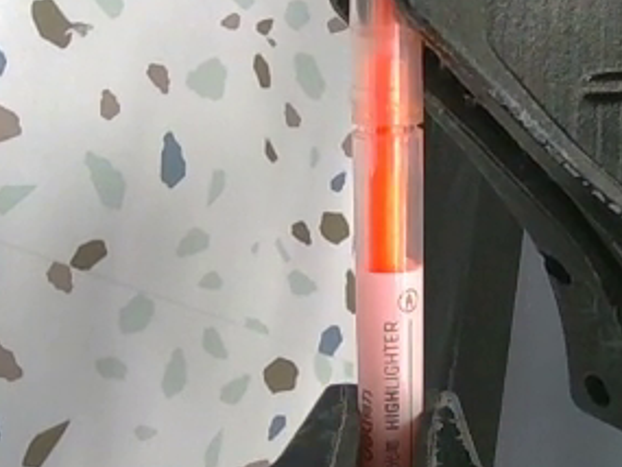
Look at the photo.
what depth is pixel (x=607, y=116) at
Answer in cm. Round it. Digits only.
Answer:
12
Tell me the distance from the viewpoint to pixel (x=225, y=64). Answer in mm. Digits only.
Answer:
341
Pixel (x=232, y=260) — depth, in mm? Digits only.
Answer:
337
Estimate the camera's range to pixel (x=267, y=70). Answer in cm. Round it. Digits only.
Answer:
36
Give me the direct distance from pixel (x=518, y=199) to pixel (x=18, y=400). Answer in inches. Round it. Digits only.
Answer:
7
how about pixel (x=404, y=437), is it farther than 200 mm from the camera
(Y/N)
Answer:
N
